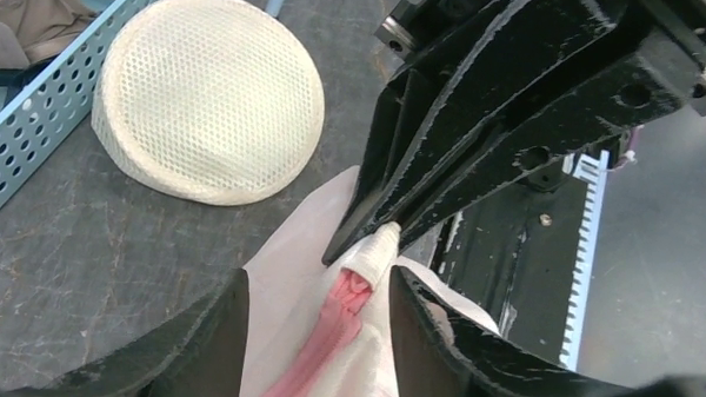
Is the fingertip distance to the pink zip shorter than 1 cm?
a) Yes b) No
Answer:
b)
